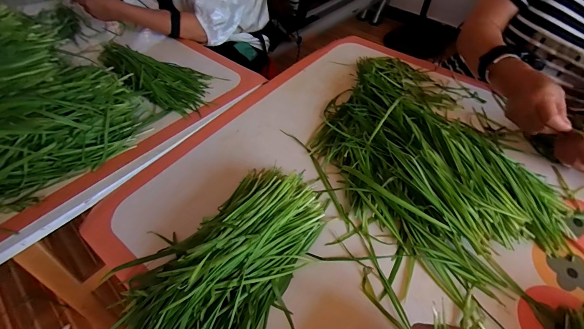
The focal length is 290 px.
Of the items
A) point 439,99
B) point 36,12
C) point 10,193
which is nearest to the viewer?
point 10,193

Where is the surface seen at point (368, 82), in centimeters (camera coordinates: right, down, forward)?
(16.2, -17.3, 61.2)

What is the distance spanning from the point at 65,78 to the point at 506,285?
769mm

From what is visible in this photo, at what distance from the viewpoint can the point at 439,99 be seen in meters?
0.65

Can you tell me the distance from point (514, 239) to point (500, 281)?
0.07m

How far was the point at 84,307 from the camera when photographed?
2.367ft

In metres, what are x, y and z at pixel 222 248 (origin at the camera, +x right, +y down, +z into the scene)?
(-0.085, 0.103, 0.357)

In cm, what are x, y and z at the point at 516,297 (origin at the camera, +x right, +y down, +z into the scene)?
(29.3, 17.4, 38.0)

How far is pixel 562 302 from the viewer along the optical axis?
0.38 metres

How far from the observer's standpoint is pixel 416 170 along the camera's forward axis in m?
0.46

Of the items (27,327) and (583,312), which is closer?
(583,312)

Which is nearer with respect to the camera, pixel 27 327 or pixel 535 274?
pixel 535 274

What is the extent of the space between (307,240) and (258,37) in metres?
0.86

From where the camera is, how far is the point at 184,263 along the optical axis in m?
0.35

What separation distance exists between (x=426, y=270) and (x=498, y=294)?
0.297 ft

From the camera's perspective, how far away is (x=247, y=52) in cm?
106.1

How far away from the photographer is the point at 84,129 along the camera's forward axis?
512mm

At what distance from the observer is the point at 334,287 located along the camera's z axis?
391mm

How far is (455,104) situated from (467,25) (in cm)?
20.3

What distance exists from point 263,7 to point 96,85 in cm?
68.1

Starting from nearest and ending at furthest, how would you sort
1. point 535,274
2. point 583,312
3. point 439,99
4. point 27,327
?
point 583,312 < point 535,274 < point 439,99 < point 27,327

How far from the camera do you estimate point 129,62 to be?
2.199ft

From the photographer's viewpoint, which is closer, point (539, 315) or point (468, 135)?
point (539, 315)
